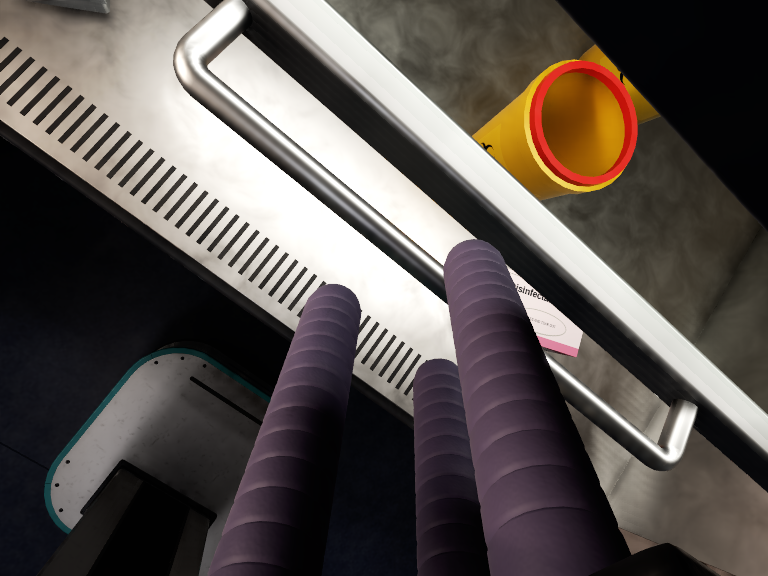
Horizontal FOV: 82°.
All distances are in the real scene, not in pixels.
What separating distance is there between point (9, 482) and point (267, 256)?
1185mm

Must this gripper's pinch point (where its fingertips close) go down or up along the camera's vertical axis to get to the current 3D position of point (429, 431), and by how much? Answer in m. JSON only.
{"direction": "down", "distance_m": 0.032}

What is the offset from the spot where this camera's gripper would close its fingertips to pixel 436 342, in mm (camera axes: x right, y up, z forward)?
(69, -74, 519)

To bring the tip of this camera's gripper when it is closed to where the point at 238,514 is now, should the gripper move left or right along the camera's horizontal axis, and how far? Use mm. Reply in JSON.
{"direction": "left", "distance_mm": 32}

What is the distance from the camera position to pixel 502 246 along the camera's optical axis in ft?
0.579

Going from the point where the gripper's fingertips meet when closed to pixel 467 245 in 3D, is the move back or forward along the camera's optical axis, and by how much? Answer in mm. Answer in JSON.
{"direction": "back", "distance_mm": 23}

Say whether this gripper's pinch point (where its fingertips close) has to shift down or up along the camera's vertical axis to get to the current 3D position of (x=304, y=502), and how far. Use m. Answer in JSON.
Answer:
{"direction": "down", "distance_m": 0.028}

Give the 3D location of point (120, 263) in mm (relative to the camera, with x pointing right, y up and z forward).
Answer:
(-754, 70, 1267)

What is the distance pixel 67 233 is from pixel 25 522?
2.604 ft

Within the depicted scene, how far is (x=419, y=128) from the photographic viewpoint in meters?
0.154

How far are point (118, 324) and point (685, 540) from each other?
1366 millimetres

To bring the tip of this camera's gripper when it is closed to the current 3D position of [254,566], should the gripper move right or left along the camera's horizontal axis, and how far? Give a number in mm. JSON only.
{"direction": "left", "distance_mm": 28}

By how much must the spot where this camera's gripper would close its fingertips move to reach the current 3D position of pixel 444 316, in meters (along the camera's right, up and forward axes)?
(0.081, -0.036, 0.523)

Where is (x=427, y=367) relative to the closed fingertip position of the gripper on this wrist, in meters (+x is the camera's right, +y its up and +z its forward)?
(0.004, -0.018, 0.000)

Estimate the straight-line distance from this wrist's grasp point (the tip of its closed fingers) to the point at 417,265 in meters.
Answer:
0.020

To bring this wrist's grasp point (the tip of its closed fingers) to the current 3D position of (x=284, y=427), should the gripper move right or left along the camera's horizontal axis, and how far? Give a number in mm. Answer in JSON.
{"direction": "left", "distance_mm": 28}

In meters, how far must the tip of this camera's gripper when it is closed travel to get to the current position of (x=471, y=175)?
0.056

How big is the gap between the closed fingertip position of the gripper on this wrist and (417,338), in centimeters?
51.7

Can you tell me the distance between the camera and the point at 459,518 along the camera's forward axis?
9.6 centimetres

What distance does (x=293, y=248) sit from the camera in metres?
0.603
